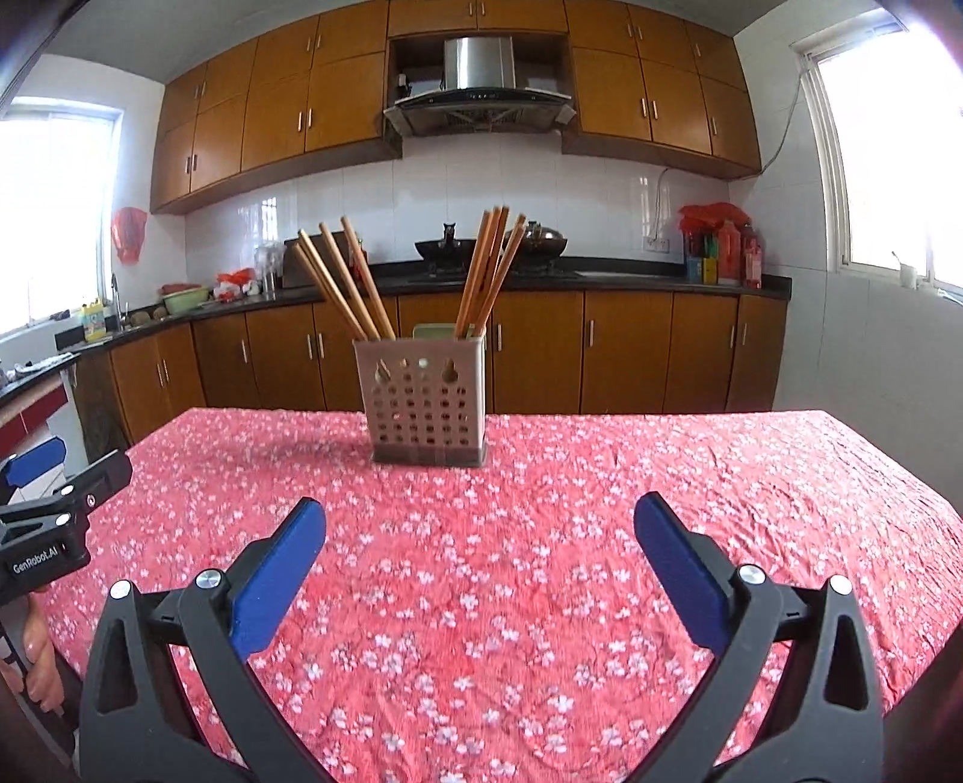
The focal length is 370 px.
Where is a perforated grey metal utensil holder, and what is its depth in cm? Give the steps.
Pixel: (422, 389)
Endpoints: (364, 407), (485, 400)
Span in pixels = √((485 − 364)² + (407 − 400)²) = 121 px
Real span ≈ 12.8 cm
Depth = focal length × real span ÷ span in pixels = 370 × 12.8 ÷ 121 = 39.1 cm
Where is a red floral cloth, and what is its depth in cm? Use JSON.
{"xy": [486, 623], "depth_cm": 20.3}
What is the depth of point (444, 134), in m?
1.634
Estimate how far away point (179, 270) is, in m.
1.769
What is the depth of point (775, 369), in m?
1.467
